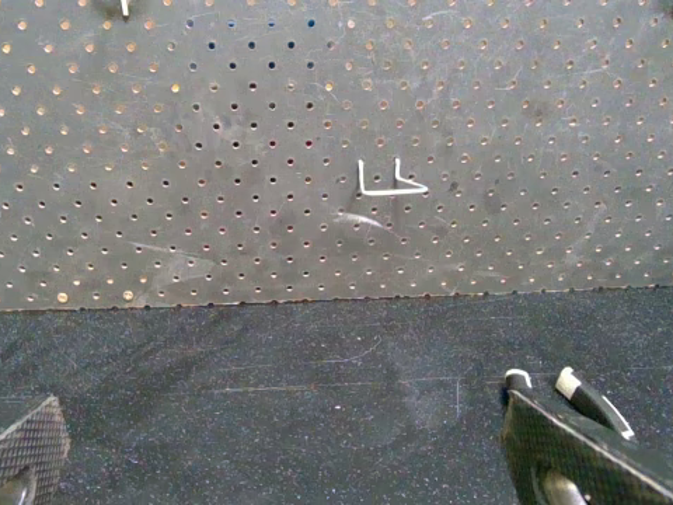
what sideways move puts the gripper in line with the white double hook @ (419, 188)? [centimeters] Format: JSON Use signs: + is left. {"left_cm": -9.3}
